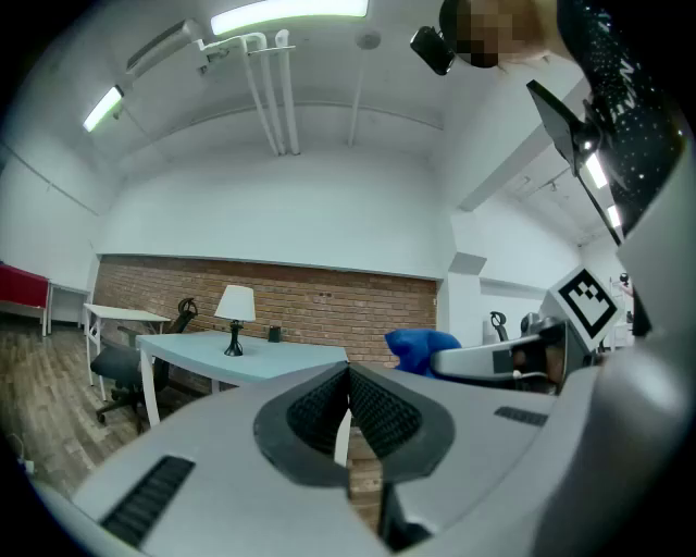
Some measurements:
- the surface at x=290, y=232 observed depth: 141.4 centimeters.
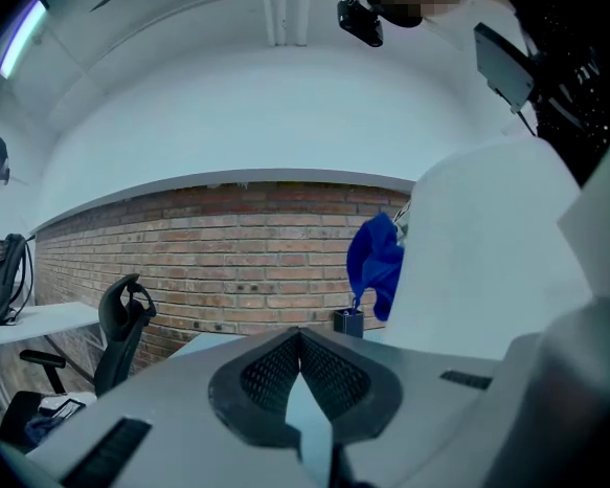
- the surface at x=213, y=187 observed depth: 68.0 centimeters.
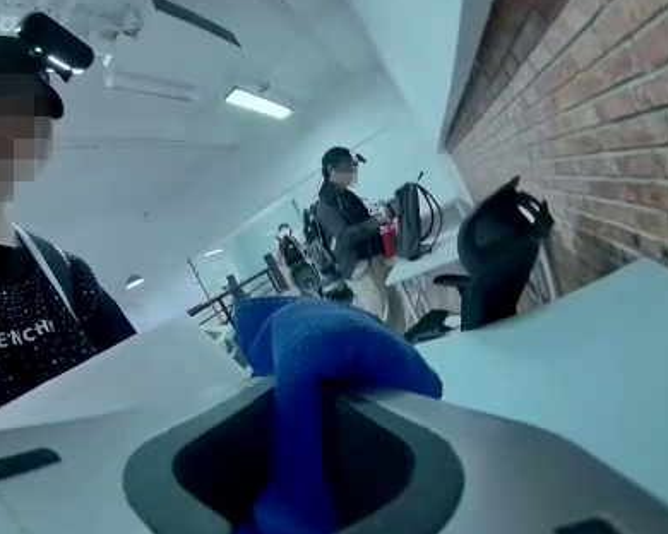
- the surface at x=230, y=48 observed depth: 161.2 centimeters.
